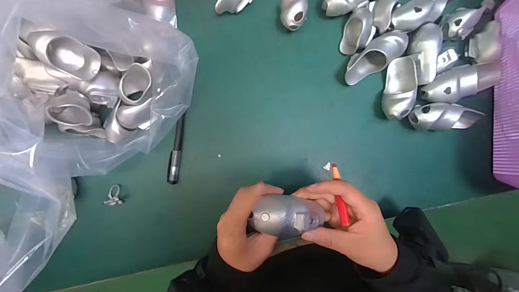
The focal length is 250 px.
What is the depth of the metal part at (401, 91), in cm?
32.3
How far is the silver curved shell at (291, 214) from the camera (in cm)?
23.6
